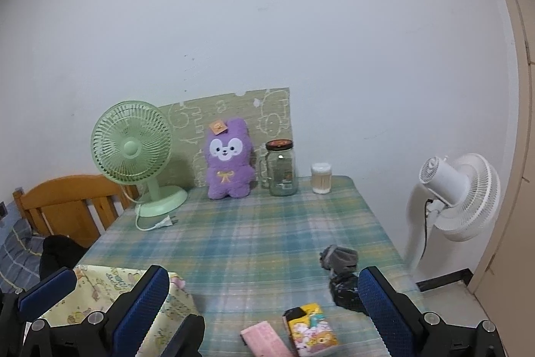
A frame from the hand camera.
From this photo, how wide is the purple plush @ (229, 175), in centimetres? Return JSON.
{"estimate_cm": 12.2}
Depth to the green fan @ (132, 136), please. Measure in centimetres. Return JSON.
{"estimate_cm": 48.1}
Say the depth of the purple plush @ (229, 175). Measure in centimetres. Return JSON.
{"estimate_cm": 62.3}
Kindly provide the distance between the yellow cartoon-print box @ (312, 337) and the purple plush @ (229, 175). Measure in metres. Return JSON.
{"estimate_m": 0.468}
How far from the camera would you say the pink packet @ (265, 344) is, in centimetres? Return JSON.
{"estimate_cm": 25.6}
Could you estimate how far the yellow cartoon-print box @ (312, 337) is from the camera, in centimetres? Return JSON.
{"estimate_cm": 24.4}
